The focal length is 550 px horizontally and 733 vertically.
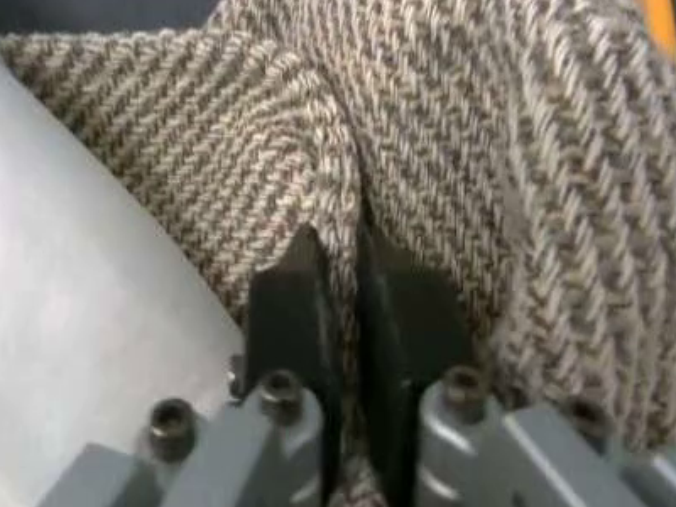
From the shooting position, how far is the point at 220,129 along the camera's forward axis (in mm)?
144

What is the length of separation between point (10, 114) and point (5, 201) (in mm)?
15

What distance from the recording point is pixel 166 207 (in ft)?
0.48

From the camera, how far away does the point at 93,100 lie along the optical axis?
142 mm

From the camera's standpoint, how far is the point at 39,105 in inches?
4.66

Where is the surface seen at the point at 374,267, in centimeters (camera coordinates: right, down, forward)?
(0.7, 0.2, 11.2)

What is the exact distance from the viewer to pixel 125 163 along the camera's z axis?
146 mm

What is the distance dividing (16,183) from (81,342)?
29 mm

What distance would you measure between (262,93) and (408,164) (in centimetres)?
4.2

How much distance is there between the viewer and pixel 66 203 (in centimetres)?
11.1

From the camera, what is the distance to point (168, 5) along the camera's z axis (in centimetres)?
18.5

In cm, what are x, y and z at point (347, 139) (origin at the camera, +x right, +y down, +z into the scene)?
(0.2, -2.0, 12.9)

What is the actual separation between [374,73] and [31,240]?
3.12 inches

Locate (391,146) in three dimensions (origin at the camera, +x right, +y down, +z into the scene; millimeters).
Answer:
(11, -18, 125)

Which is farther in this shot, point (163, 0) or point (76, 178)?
point (163, 0)

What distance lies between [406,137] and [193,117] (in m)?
0.06

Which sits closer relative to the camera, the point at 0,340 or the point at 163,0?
the point at 0,340

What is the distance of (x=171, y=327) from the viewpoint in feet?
0.38

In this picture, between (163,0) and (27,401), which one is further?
(163,0)

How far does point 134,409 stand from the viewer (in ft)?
0.37

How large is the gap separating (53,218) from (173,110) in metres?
0.04
